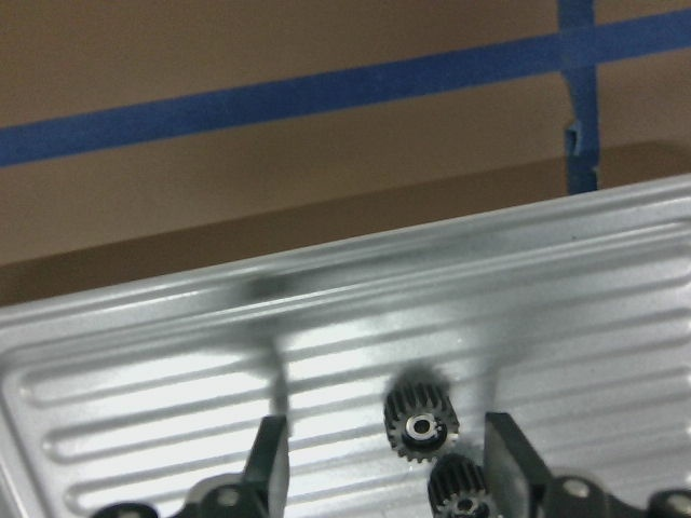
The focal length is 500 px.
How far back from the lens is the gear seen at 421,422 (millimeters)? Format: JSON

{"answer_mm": 152}

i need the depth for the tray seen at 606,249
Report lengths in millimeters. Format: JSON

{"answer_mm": 148}

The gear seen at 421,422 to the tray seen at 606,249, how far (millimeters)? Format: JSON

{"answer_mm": 75}

